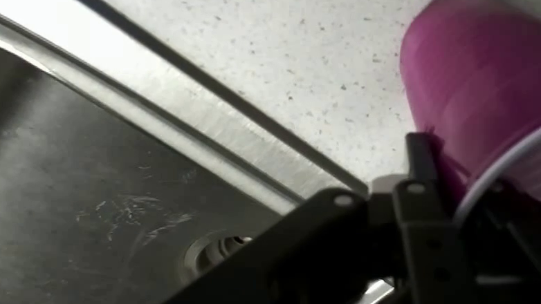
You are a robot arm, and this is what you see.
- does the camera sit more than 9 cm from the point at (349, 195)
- yes
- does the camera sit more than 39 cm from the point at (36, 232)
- yes
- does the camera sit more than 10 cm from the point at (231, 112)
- yes
